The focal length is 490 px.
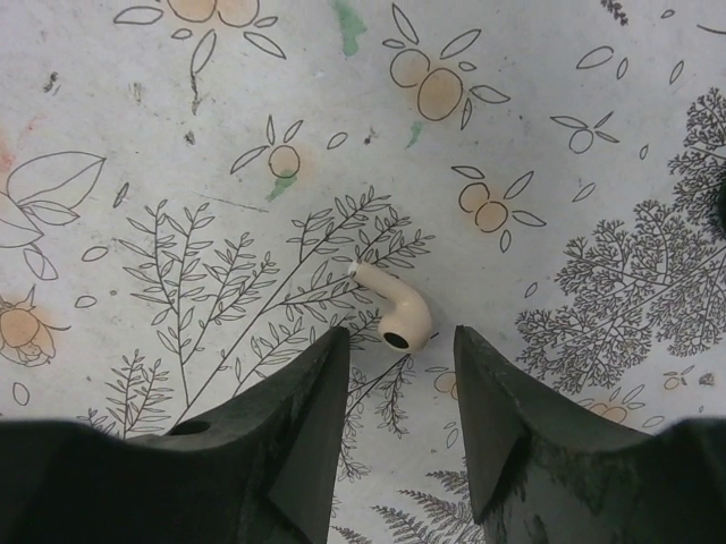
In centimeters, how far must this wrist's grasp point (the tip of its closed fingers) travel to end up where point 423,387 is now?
2.4

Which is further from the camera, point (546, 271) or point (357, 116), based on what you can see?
point (546, 271)

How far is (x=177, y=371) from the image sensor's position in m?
0.154

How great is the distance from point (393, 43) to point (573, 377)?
0.122 meters

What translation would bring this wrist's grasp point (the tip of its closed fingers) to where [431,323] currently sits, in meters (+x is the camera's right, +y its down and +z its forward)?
(0.010, -0.004, 0.003)

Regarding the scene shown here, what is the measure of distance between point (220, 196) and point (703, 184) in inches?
5.43

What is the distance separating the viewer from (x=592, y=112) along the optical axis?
0.127 m

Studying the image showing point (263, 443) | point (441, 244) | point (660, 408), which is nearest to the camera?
point (263, 443)

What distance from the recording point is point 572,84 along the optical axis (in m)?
0.123

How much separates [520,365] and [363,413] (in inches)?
2.17

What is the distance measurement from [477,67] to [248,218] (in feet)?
0.232

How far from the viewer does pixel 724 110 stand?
12.8 cm

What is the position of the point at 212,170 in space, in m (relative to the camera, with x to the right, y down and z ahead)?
(-0.038, -0.026, 0.129)

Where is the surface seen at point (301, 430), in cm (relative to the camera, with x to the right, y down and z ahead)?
(-1.0, 2.7, 8.3)

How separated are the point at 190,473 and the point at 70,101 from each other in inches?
4.27

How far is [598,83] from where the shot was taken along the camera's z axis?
12.4cm

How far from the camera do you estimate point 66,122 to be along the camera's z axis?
0.402 feet

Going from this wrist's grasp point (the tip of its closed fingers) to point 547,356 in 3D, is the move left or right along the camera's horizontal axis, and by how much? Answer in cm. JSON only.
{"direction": "right", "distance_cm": 5.0}

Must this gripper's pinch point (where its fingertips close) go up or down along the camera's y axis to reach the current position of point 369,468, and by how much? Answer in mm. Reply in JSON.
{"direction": "down", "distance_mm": 51}

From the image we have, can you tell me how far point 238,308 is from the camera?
14.6 cm

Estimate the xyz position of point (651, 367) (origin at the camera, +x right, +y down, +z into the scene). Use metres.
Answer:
(0.102, 0.034, 0.164)

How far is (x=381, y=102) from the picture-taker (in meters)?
0.123

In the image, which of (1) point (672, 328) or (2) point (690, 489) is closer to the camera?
(2) point (690, 489)

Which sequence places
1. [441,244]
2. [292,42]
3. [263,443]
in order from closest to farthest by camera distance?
[263,443]
[292,42]
[441,244]

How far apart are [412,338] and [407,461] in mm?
56

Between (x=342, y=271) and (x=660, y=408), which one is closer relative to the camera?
(x=342, y=271)

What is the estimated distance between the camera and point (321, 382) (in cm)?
10.3
